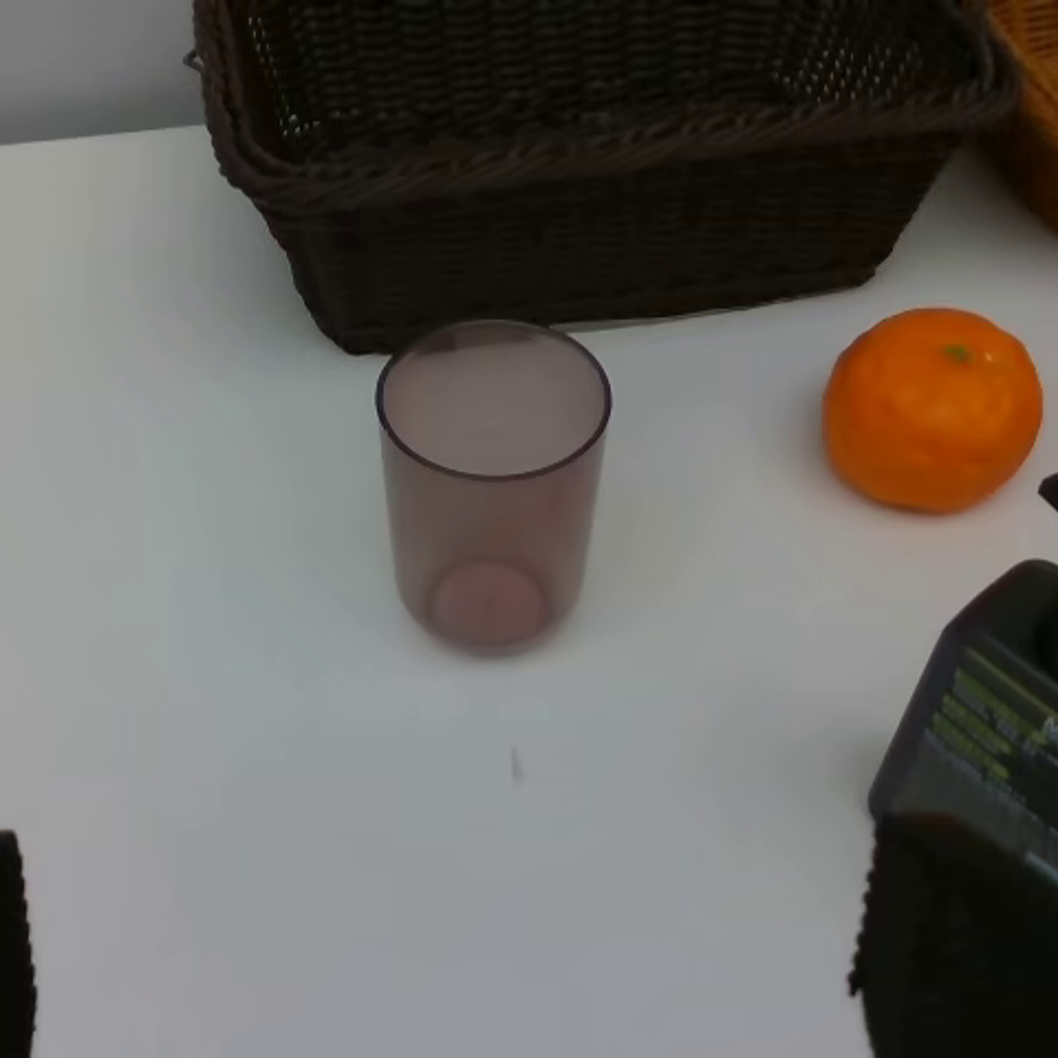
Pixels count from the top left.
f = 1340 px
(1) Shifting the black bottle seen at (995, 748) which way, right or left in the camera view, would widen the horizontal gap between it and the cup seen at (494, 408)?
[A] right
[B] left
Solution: A
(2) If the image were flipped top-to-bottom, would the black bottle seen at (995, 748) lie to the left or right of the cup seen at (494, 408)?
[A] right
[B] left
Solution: A
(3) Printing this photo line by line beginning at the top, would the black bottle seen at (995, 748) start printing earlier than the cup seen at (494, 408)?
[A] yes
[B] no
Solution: B
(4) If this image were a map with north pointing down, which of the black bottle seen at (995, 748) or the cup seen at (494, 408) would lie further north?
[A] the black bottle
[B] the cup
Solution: A
